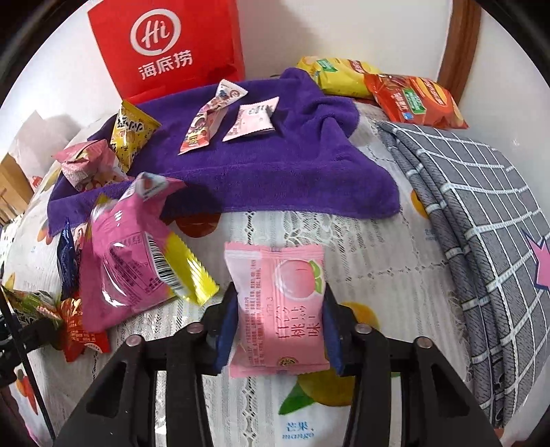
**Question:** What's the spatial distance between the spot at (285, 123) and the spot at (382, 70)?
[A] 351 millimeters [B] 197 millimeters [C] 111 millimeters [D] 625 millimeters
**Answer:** A

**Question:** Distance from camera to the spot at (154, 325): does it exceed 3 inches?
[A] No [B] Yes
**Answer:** B

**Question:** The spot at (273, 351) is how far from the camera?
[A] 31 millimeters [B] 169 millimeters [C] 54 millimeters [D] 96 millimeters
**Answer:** D

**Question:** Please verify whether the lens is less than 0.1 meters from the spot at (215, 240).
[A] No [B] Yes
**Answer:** A

